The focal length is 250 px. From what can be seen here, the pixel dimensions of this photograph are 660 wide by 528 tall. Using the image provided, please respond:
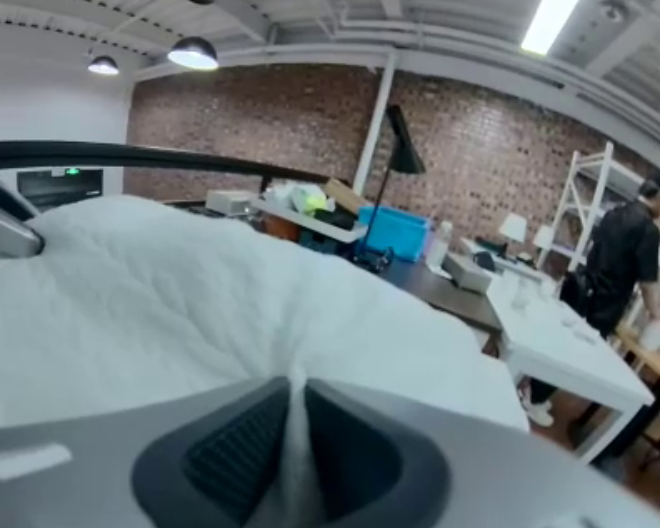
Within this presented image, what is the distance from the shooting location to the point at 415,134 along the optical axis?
2515mm

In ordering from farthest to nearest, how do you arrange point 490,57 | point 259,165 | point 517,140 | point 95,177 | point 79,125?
point 95,177
point 79,125
point 517,140
point 490,57
point 259,165

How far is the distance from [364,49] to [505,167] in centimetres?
198.3

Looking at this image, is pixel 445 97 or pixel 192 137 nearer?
pixel 445 97

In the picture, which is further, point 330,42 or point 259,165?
point 330,42

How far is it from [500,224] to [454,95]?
56.36 inches

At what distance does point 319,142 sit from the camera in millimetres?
2921

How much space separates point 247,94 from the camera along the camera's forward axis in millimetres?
3090

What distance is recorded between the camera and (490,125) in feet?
7.286

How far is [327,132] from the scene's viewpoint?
285.5 cm

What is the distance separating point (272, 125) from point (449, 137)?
2213 mm

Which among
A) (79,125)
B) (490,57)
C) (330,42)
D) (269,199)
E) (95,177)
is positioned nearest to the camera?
(269,199)

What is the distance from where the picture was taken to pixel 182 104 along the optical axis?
11.665 feet

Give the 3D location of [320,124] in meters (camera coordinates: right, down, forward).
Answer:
(-0.082, -1.729, 2.859)

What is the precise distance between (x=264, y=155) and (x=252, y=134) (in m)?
0.396

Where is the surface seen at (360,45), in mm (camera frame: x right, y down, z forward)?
(418, -2445, 2297)

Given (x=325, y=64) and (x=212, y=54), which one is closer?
(x=212, y=54)

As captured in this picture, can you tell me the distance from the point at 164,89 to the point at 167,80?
18.0cm

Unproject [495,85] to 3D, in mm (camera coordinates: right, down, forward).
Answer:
(1774, -1808, 2061)

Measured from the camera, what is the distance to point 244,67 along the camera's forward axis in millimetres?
3005

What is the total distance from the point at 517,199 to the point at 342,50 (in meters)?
2.547

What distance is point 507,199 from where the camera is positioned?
2329 mm

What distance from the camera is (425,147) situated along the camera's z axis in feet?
8.251
